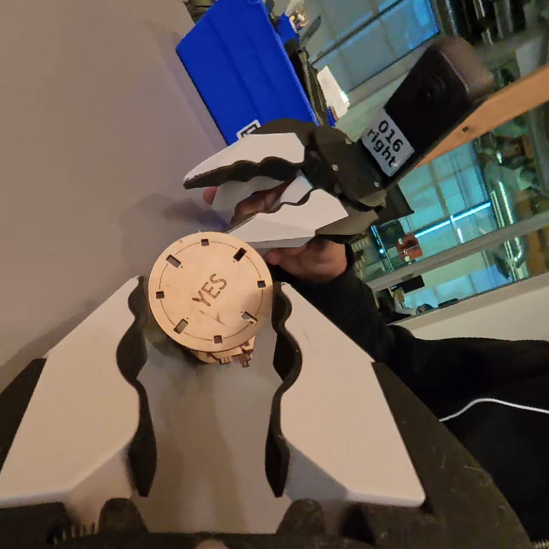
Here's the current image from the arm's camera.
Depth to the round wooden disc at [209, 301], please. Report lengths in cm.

14.8

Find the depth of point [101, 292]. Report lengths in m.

0.152

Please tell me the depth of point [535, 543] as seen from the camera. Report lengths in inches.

10.6

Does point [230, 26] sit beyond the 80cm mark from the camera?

No

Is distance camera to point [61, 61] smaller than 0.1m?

No

